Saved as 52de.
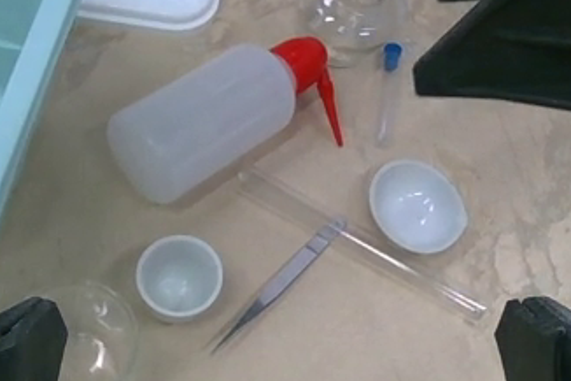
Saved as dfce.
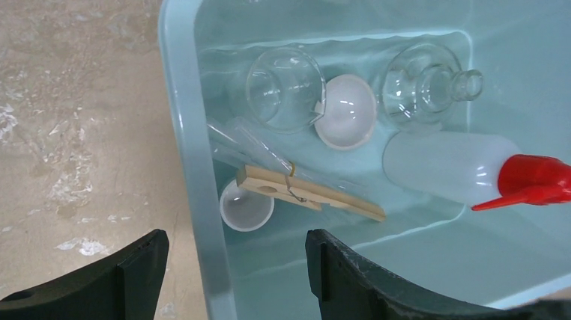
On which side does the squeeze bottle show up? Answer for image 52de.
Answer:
left
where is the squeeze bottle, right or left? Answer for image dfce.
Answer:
right
